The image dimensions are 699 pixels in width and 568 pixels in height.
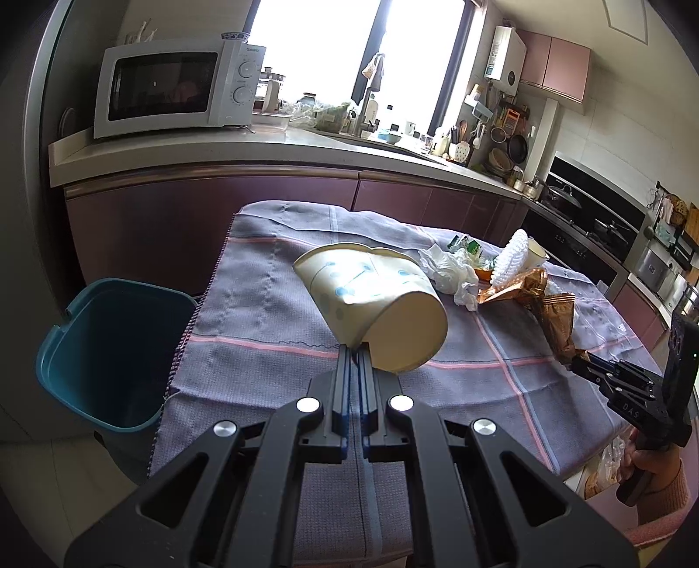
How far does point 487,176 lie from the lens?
1.726 m

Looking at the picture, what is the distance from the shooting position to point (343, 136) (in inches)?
41.20

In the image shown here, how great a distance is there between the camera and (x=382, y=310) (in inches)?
4.57

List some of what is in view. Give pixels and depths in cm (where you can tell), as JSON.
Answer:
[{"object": "teal bin", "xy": [101, 349]}, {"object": "white paper cup", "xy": [375, 301], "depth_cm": 11.9}, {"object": "wrapper", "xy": [557, 323], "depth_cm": 22.9}]

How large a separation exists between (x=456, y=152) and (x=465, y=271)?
5.341 feet

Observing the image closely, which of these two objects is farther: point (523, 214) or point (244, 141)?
point (523, 214)

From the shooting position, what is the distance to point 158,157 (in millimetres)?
356

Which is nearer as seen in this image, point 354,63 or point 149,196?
point 149,196

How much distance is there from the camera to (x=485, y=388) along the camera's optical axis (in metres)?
0.207

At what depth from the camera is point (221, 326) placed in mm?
191

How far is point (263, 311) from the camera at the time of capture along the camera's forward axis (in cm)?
21.6

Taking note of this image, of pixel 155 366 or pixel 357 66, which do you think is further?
pixel 357 66

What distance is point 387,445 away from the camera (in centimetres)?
6.4

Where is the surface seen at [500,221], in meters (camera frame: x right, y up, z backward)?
(0.923, 0.379, -1.461)

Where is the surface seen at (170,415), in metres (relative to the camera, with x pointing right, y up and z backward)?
(-0.109, -0.079, -0.119)

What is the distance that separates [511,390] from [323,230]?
29.3 centimetres

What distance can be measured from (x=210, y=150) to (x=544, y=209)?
5.856 ft

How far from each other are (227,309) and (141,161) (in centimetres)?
39.1
